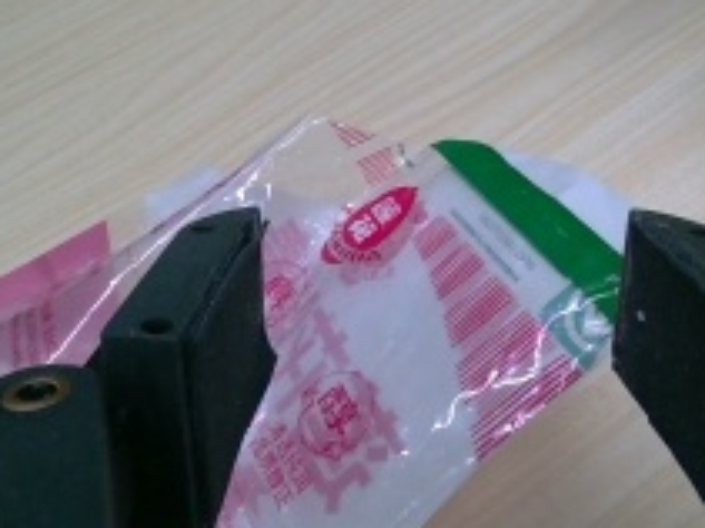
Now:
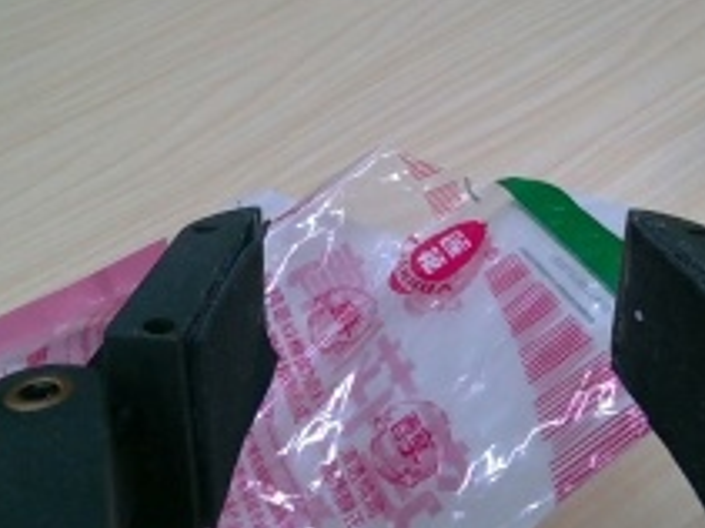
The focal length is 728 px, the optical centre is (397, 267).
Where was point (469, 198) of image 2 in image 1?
[403, 164]
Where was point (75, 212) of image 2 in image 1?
[23, 197]
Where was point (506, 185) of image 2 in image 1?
[439, 148]
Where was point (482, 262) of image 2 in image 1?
[412, 227]
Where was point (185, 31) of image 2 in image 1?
[137, 10]
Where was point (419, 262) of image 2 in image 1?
[350, 231]
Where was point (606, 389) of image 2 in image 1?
[528, 350]
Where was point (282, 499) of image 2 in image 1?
hidden
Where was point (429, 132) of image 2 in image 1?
[380, 102]
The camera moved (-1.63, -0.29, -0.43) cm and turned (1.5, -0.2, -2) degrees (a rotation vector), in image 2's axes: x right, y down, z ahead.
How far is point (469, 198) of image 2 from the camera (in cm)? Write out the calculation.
In image 1: (403, 164)
Lens distortion: small
With the camera's turn undone = (403, 164) rotated by (-1.5, 0.2, 2) degrees = (409, 184)
Parallax in x = 409 - 469 = -60 px
Pixels from centre = 409 - 397 = 12 px
Depth = (focal length * move right - pixels from centre * move ahead) / parallax = (728 * (-1.63) - 12 * (-0.43)) / (-60) = (-1186.64 - (-5.16)) / (-60) = -1181.48 / (-60) = 19.7 cm
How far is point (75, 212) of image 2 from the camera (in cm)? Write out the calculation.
In image 1: (23, 197)
Lens distortion: small
With the camera's turn undone = (23, 197) rotated by (-1.5, 0.2, 2) degrees = (29, 203)
Parallax in x = 29 - 75 = -46 px
Pixels from centre = 29 - 397 = -368 px
Depth = (focal length * move right - pixels from centre * move ahead) / parallax = (728 * (-1.63) - (-368) * (-0.43)) / (-46) = (-1186.64 - 158.24) / (-46) = -1344.88 / (-46) = 29.2 cm
